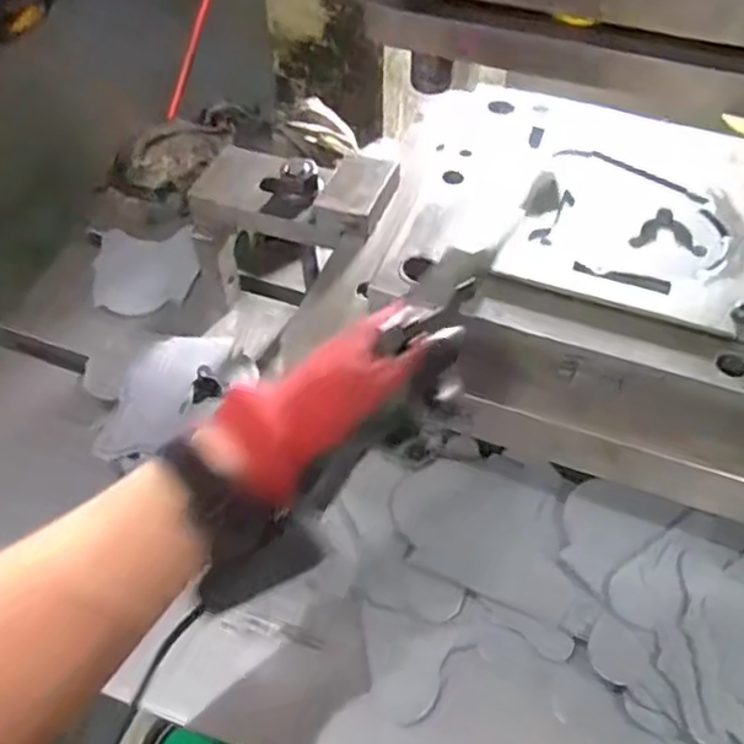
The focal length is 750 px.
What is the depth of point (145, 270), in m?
0.823
